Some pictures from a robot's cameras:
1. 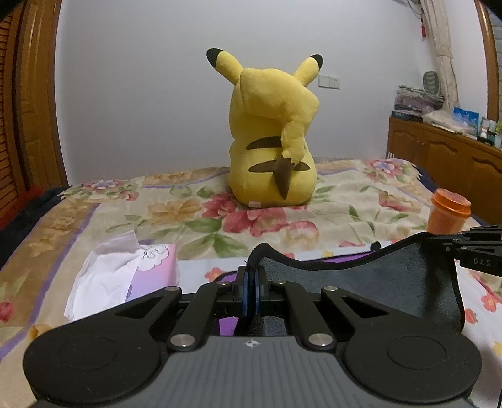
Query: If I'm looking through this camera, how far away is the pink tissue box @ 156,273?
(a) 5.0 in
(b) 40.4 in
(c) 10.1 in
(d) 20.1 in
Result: (c) 10.1 in
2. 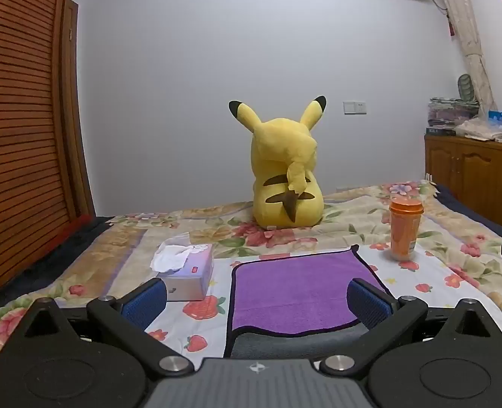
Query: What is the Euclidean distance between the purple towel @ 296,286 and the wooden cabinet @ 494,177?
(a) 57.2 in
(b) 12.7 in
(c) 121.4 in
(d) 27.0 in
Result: (a) 57.2 in
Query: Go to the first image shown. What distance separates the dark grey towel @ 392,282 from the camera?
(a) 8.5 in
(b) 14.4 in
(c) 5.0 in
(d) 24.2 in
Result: (a) 8.5 in
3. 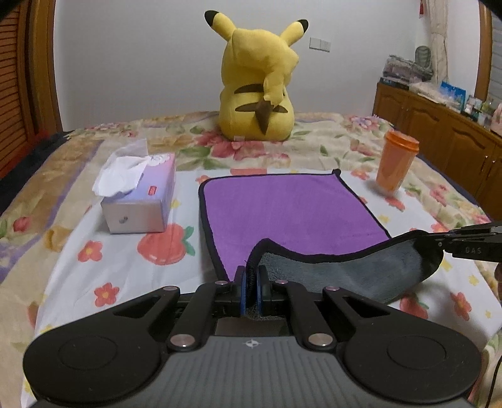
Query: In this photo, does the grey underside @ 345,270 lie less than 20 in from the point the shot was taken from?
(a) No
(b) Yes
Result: (b) Yes
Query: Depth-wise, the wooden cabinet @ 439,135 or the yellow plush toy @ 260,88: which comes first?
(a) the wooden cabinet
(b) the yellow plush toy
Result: (b) the yellow plush toy
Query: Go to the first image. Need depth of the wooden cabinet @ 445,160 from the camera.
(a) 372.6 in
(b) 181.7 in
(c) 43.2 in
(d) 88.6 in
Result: (c) 43.2 in
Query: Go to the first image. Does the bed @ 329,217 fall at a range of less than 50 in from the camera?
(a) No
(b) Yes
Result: (b) Yes
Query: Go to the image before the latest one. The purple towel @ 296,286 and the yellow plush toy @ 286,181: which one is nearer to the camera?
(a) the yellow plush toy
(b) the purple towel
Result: (b) the purple towel
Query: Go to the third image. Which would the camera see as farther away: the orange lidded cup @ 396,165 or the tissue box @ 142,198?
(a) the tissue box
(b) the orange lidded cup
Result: (b) the orange lidded cup
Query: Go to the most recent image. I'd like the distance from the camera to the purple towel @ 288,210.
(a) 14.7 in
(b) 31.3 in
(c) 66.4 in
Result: (a) 14.7 in
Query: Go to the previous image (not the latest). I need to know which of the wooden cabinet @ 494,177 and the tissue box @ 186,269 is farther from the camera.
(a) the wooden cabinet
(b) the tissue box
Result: (a) the wooden cabinet
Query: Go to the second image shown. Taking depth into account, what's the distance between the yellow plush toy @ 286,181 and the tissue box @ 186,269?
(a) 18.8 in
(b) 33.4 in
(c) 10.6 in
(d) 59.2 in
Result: (a) 18.8 in
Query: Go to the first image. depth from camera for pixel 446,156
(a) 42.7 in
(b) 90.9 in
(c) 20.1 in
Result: (a) 42.7 in
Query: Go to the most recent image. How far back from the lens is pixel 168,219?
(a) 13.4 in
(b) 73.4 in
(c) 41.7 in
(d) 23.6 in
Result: (a) 13.4 in
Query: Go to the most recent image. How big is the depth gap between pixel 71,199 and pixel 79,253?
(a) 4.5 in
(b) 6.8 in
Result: (a) 4.5 in
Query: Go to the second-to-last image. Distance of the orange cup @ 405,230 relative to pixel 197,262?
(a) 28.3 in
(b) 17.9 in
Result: (b) 17.9 in
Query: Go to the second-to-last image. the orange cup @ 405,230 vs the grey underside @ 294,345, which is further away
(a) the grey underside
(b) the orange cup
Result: (b) the orange cup
